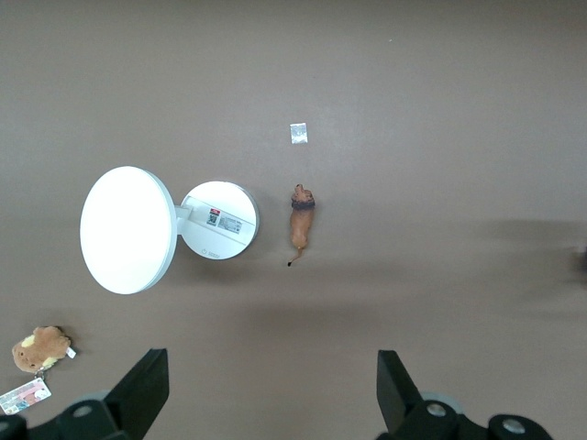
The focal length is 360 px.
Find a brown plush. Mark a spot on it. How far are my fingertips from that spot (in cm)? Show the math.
Where the fingertips would meet: at (274, 358), depth ≈ 16.4 cm
Brown plush: at (39, 350), depth ≈ 55.9 cm
Ahead = object depth - fingertip depth = 55.9 - 16.4 = 39.5 cm
Right of the fingertips ≈ -39.7 cm
Down from the fingertips ≈ 13.9 cm
Straight-line distance = sqrt(ahead^2 + right^2 + down^2) = sqrt(39.5^2 + (-39.7)^2 + 13.9^2) = 57.7 cm
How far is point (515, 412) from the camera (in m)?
0.571
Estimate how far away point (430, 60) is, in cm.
52.4
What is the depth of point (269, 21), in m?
0.526
